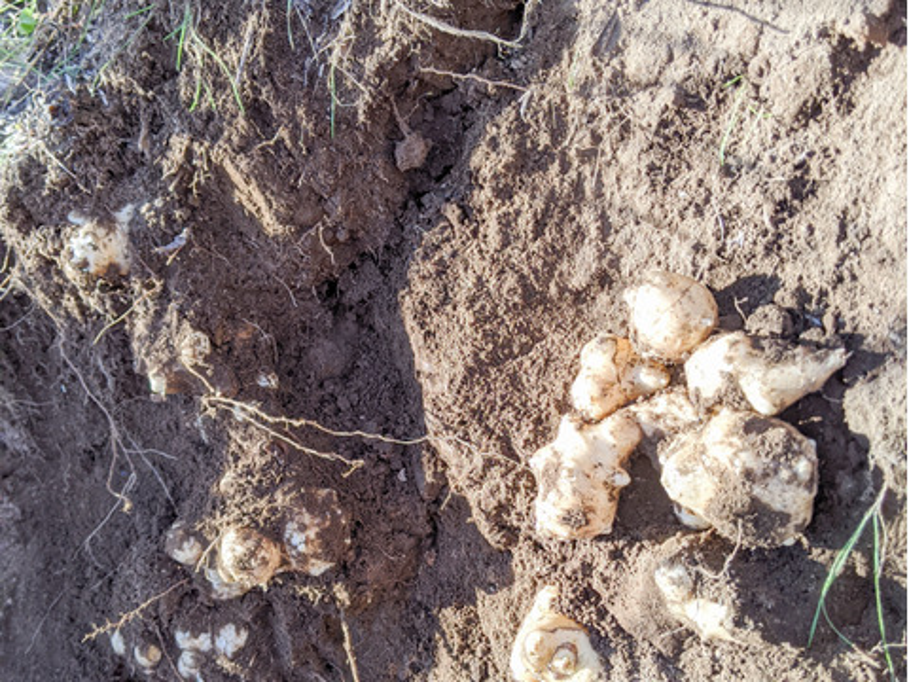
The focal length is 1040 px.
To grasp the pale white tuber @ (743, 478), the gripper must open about 5.7cm.
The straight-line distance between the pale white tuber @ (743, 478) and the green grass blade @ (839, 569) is 6.1cm.
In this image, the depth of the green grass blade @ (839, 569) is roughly 46.9cm.
